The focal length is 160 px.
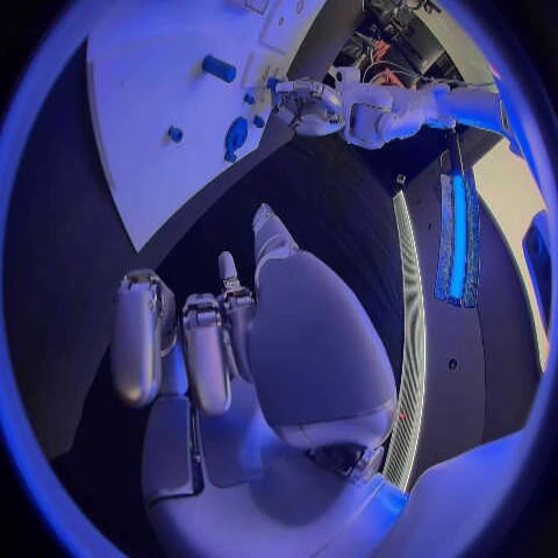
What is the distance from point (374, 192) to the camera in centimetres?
191.9

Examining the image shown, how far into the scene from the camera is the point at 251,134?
0.323 meters

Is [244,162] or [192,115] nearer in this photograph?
[192,115]

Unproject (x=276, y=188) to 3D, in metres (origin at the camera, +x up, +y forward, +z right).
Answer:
(0.512, 1.037, 0.008)

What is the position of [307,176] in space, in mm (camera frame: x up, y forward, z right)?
(731, 1255, 286)

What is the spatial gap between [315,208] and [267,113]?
2.995 feet

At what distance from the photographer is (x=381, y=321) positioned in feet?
3.672

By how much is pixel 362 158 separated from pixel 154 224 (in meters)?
3.130

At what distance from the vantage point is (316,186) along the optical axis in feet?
4.154

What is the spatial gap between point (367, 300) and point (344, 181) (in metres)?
1.108

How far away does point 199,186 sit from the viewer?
0.271 m

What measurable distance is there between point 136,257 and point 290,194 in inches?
41.34

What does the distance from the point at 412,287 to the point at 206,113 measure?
2.035 metres

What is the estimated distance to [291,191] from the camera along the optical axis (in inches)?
43.25

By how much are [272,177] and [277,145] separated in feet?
1.705

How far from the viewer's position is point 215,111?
169 millimetres

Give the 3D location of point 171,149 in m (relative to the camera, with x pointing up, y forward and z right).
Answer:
(0.128, 0.142, -0.127)

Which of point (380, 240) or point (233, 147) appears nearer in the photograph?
point (233, 147)

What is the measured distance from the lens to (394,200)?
89.32 inches

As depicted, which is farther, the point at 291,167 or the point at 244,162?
the point at 291,167

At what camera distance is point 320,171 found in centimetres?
138.5

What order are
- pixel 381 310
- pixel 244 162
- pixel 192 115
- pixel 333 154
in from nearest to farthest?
pixel 192 115
pixel 244 162
pixel 381 310
pixel 333 154

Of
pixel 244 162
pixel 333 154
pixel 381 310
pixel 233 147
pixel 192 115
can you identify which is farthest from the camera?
pixel 333 154
